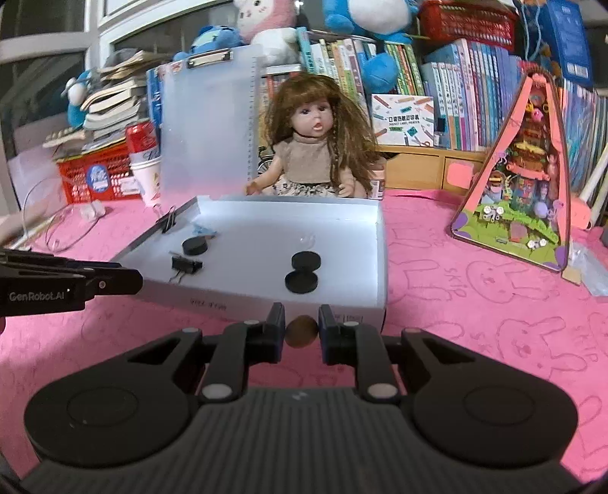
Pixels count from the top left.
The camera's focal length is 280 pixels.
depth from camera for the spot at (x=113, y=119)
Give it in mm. 513mm
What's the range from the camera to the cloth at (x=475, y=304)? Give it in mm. 244mm
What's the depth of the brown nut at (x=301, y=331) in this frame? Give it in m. 0.143m
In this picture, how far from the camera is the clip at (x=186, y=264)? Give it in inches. 12.2in
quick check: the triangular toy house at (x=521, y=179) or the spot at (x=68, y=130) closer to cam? the triangular toy house at (x=521, y=179)
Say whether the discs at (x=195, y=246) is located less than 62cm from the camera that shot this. yes
